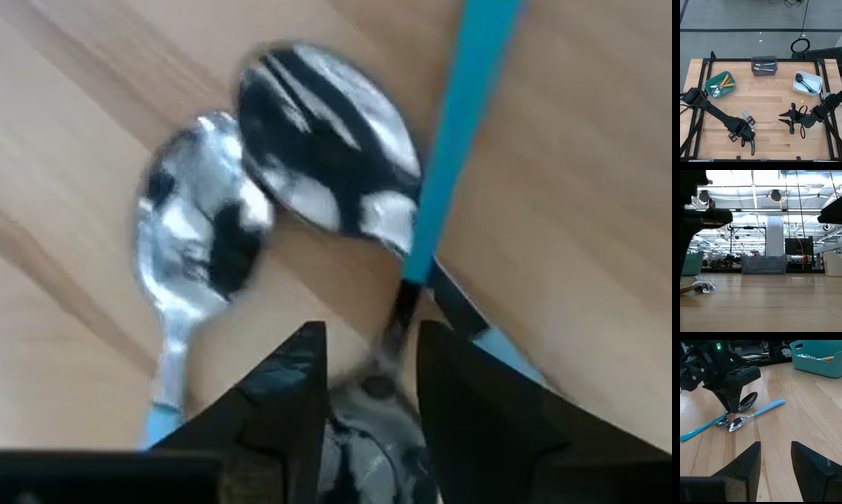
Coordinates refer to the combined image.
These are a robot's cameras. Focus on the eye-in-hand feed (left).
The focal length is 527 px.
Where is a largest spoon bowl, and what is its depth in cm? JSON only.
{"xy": [326, 135], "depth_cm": 10.0}
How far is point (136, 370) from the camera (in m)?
0.129
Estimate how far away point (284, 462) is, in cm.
5.8
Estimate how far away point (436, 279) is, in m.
0.108
